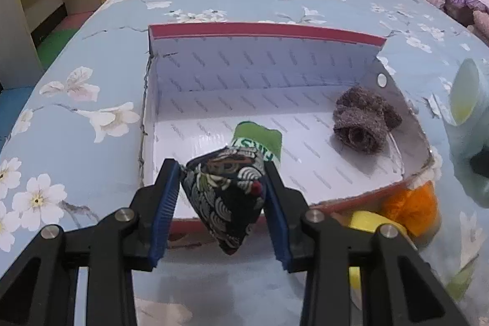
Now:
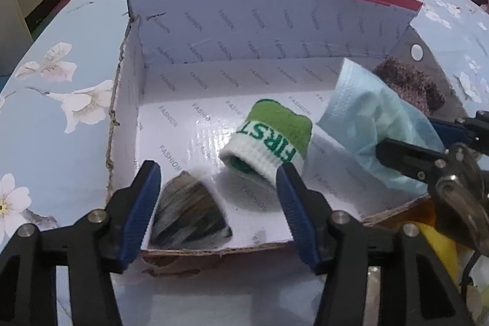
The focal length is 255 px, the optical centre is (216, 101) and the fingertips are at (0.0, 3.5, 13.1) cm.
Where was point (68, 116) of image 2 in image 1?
[96, 129]
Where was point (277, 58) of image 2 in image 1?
[263, 87]
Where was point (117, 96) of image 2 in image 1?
[145, 115]
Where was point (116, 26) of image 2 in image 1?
[135, 60]
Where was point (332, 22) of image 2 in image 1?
[307, 58]
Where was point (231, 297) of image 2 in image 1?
[228, 266]
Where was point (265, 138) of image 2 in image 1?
[250, 148]
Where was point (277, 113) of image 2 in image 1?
[259, 130]
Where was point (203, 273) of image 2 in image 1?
[204, 246]
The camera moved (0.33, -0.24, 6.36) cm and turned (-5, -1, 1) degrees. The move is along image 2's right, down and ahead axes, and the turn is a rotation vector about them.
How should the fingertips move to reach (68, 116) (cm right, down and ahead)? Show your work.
Same point in image 1: (96, 129)
Lens distortion: too large to triangulate
Estimated depth ≈ 19.5 cm
Right of the camera ≈ -12.9 cm
Down from the camera ≈ 1.3 cm
Offset = (right, down, depth) − fingertips = (-12.9, 1.3, 19.5) − (0.0, 3.5, 13.1) = (-12.9, -2.2, 6.4) cm
Is that point where the fingertips would close? no
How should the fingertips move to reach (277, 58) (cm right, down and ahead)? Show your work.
Same point in image 1: (263, 87)
Lens distortion: small
Without the rotation = (263, 87) rotated by (5, 1, -1) degrees = (268, 64)
Disparity in x = 268 − 277 = -9 px, too small to triangulate
Estimated depth ≈ 24.0 cm
Right of the camera ≈ 6.0 cm
Down from the camera ≈ -4.2 cm
Offset = (right, down, depth) − fingertips = (6.0, -4.2, 24.0) − (0.0, 3.5, 13.1) = (6.0, -7.7, 10.9) cm
Is that point where the fingertips would close? no
